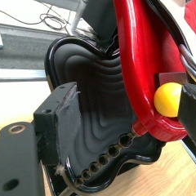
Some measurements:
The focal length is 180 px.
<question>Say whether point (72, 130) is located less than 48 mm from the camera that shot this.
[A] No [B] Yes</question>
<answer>A</answer>
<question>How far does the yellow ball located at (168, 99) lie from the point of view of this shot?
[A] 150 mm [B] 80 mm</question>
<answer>A</answer>
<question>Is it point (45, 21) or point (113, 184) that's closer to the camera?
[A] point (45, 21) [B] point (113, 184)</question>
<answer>B</answer>
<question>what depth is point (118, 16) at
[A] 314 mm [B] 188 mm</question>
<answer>B</answer>
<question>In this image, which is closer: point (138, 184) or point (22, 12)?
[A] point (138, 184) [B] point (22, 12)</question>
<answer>A</answer>
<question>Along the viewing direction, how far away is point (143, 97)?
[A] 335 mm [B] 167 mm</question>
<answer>B</answer>
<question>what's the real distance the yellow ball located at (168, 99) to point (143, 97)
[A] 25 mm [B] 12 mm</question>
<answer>A</answer>
